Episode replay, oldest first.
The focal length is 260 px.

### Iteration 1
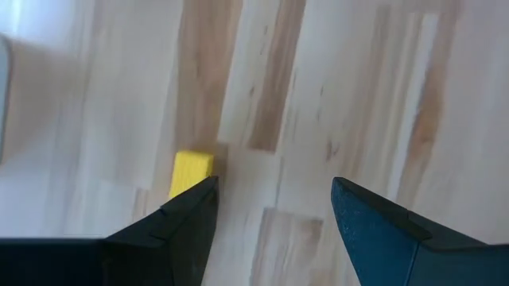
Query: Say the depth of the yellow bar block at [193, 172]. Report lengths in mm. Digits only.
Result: 177
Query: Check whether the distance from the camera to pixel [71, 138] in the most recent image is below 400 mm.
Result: yes
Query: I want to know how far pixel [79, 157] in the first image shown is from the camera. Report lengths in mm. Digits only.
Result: 202

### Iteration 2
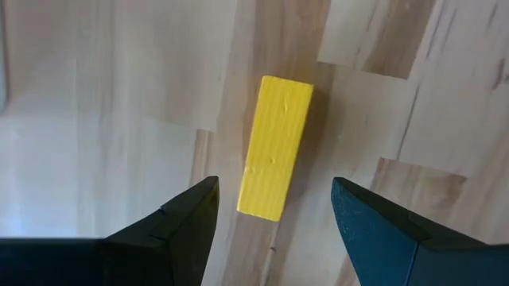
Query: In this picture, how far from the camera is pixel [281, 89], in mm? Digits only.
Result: 117
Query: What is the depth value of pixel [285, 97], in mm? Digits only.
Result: 117
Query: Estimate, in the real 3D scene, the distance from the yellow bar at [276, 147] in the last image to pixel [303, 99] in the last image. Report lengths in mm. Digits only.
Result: 26
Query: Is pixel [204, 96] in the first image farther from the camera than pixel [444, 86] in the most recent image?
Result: yes
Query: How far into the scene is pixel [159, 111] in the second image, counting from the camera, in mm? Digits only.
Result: 144
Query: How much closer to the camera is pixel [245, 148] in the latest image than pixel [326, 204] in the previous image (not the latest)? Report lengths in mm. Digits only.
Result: 40
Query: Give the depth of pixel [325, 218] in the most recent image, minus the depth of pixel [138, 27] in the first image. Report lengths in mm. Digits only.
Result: -46
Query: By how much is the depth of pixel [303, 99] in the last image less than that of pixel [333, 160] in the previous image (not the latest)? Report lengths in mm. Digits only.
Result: 62
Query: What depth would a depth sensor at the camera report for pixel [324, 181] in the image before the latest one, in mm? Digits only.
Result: 180
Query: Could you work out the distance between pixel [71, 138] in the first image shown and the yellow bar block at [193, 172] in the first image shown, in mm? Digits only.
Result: 108
